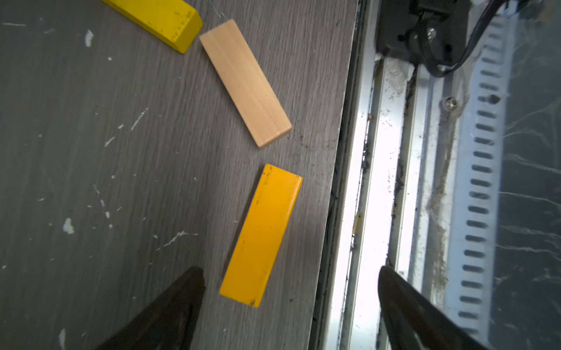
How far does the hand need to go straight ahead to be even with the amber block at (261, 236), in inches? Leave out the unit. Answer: 1.6
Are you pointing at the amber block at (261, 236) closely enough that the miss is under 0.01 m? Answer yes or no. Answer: no
